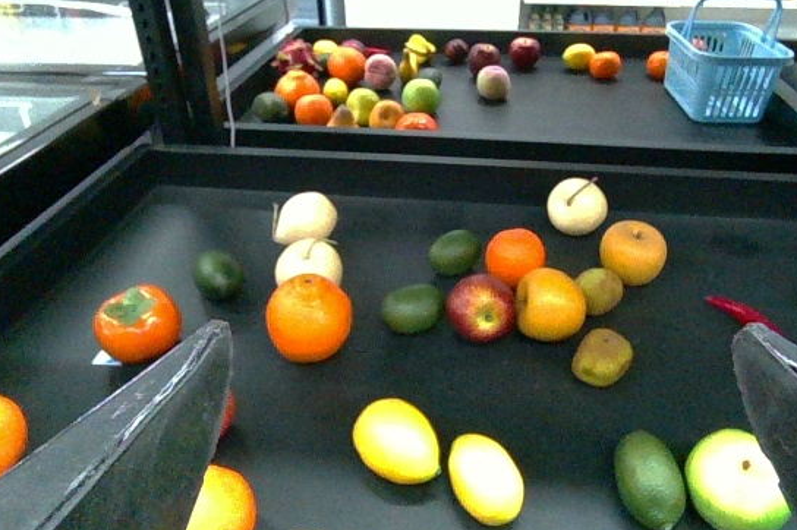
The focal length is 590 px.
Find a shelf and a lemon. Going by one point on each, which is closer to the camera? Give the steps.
Shelf: at (136, 236), depth: about 90.9 cm
Lemon: at (487, 476), depth: about 50.7 cm
Depths: 50.7 < 90.9
Answer: lemon
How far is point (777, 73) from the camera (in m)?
1.293
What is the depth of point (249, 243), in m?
0.885
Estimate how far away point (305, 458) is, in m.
0.564
